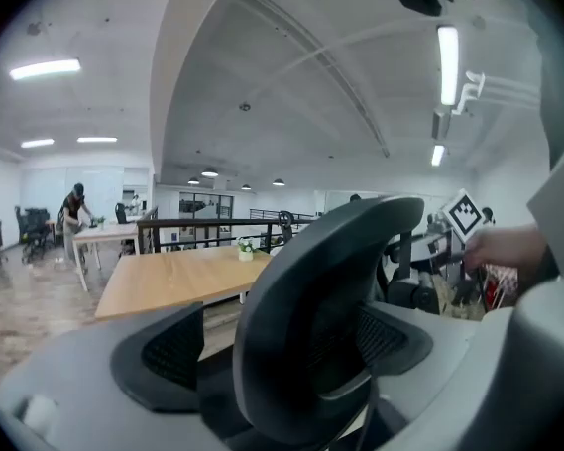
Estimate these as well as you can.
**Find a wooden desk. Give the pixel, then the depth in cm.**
(x=178, y=274), 80 cm

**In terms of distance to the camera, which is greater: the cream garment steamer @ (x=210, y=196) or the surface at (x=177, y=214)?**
no cream garment steamer visible

